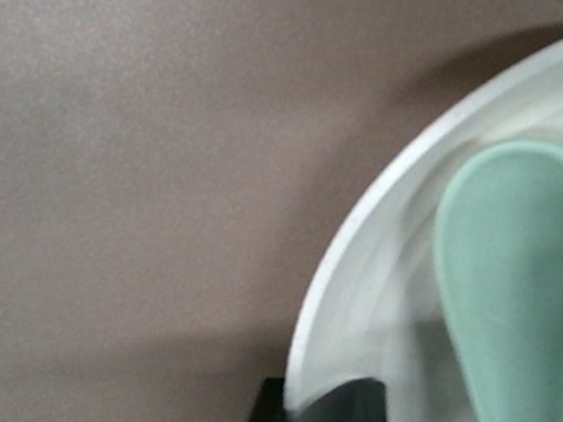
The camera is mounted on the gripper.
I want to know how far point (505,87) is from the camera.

Approx. 11 centimeters

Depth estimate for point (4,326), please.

Approx. 16 centimeters

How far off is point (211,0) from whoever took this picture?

Approx. 13 centimeters

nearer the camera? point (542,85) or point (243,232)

Point (542,85)

